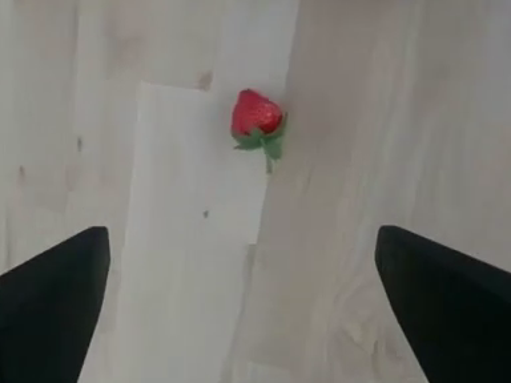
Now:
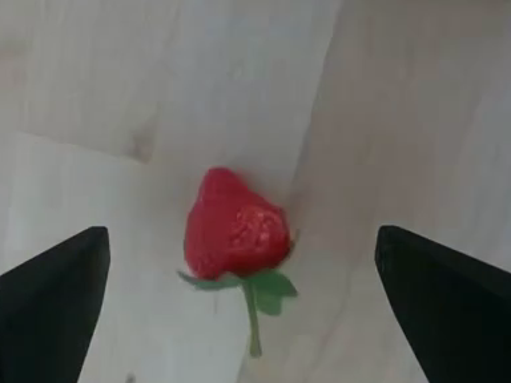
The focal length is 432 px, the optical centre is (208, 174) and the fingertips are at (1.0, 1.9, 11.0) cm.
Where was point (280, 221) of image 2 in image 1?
[276, 108]
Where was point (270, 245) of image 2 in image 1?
[272, 118]
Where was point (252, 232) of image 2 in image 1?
[263, 112]
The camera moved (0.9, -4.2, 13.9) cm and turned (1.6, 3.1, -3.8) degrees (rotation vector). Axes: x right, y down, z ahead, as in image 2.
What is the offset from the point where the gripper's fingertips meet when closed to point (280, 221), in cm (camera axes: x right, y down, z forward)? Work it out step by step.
Match in image 1: (276, 108)
Lens distortion: small
Corrected for the turn = (276, 108) rotated by (-1.6, -3.1, 3.8) degrees = (256, 125)
Disparity in y = 125 − 221 = -96 px
Pixels from centre = 125 − 174 = -49 px
Depth = (focal length × move down − pixels from centre × move ahead) ÷ disparity = (432 × (-4.2) − (-49) × 13.9) ÷ (-96) = (-1814.4 − (-681.1)) ÷ (-96) = -1133.3 ÷ (-96) = 11.8 cm
Right of the camera = (x − centre x) × depth ÷ focal length = (280 − 208) × 11.8 ÷ 432 = 2.0 cm
Down from the camera = (y − centre y) × depth ÷ focal length = (221 − 174) × 11.8 ÷ 432 = 1.3 cm
From the fingertips = (right, down, depth) − fingertips = (2.0, 1.3, 11.8) − (1.0, 1.9, 11.0) = (1.0, -0.6, 0.8) cm
Between the fingers? maybe
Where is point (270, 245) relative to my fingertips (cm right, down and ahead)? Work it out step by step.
Match in image 1: (272, 118)
Lens distortion: small
Corrected for the turn = (272, 118) rotated by (-1.6, -3.1, 3.8) degrees = (251, 134)
Disparity in y = 134 − 245 = -111 px
Pixels from centre = 134 − 174 = -40 px
Depth = (focal length × move down − pixels from centre × move ahead) ÷ disparity = (432 × (-4.2) − (-40) × 13.9) ÷ (-111) = (-1814.4 − (-556)) ÷ (-111) = -1258.4 ÷ (-111) = 11.3 cm
Right of the camera = (x − centre x) × depth ÷ focal length = (270 − 208) × 11.3 ÷ 432 = 1.6 cm
Down from the camera = (y − centre y) × depth ÷ focal length = (245 − 174) × 11.3 ÷ 432 = 1.9 cm
From the fingertips = (right, down, depth) − fingertips = (1.6, 1.9, 11.3) − (1.0, 1.9, 11.0) = (0.6, 0.0, 0.3) cm
Between the fingers? yes
